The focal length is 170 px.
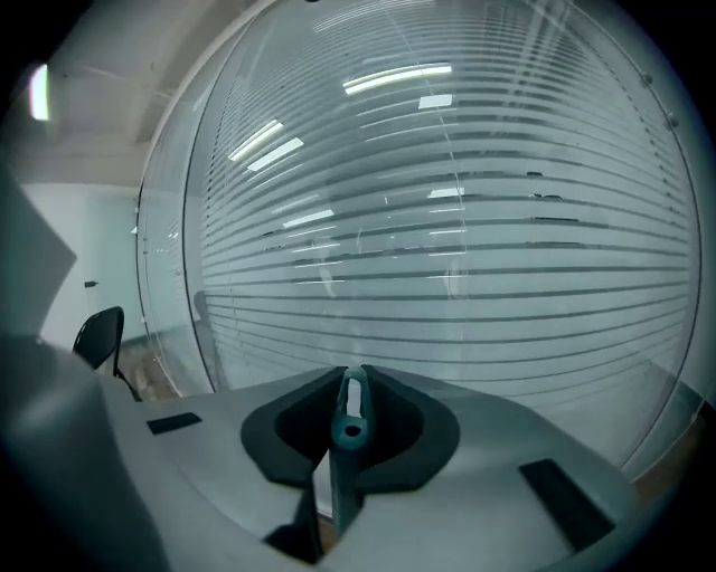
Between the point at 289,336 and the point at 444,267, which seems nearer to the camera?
the point at 444,267

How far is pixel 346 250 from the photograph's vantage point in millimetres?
190

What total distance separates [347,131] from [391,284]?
19.5 centimetres

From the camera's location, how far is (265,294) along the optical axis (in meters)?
0.25

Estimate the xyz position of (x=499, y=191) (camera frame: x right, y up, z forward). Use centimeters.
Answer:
(13.1, 8.5, 11.7)

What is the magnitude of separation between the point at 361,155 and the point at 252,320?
0.31m

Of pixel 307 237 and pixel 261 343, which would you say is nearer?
pixel 307 237

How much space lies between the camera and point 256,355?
0.28 meters

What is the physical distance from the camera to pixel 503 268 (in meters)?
0.13

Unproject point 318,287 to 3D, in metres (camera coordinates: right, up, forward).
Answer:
(-0.050, -0.005, 0.211)

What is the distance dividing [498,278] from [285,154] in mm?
315

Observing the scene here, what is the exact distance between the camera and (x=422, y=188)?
0.484ft

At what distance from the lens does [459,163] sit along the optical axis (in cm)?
12.7

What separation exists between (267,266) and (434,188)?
0.24 metres

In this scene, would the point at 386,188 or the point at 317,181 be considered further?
the point at 317,181

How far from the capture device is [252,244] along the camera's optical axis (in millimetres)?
255

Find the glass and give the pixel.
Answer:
[392,80]

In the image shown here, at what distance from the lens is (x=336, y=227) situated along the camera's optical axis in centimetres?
19.2
